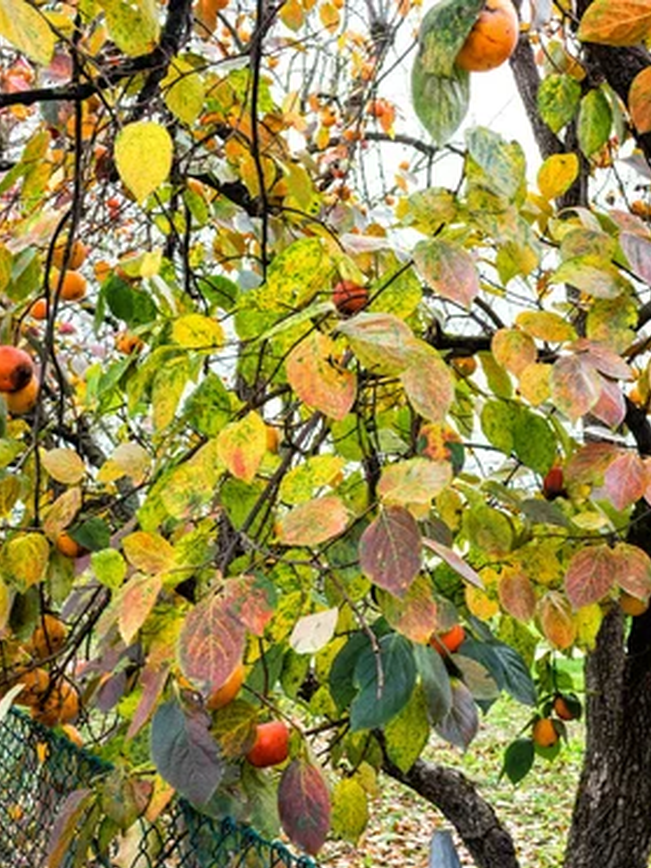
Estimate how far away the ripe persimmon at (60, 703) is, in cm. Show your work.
Edges: (57, 682), (57, 725)
Physical size ~ 6.1 cm
Size in the image = 725 - 682 = 43 px
Focal length ~ 1100 px
Distance from the camera = focal length * physical size / size in the image = 1100 * 6.1 / 43 = 156.0 cm
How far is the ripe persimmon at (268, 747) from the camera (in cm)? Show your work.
Edges: (269, 721), (269, 768)
Physical size ~ 5.2 cm
Size in the image = 768 - 721 = 47 px
Distance from the camera = focal length * physical size / size in the image = 1100 * 5.2 / 47 = 121.7 cm
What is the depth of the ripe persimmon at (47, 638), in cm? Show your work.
Edges: (59, 617), (38, 657)
Physical size ~ 6.6 cm
Size in the image = sqrt((59 - 38)**2 + (657 - 617)**2) = 45 px
Distance from the camera = focal length * physical size / size in the image = 1100 * 6.6 / 45 = 161.3 cm
